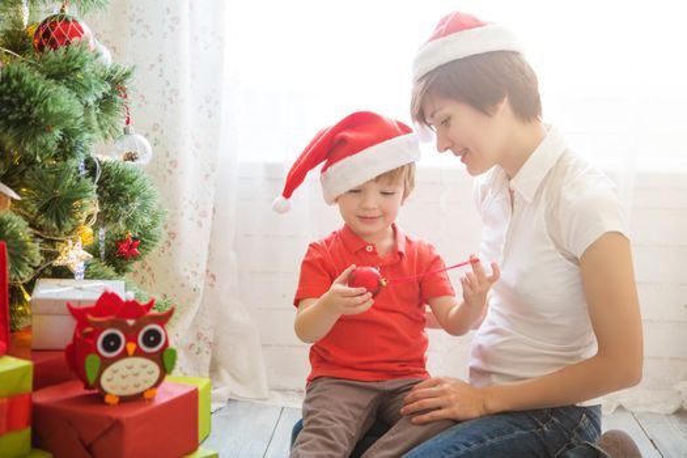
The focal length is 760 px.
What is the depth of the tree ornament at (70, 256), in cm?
145.0
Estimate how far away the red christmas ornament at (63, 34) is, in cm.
140.1
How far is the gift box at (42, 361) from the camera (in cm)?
122.6
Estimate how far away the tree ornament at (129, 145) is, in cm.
164.5
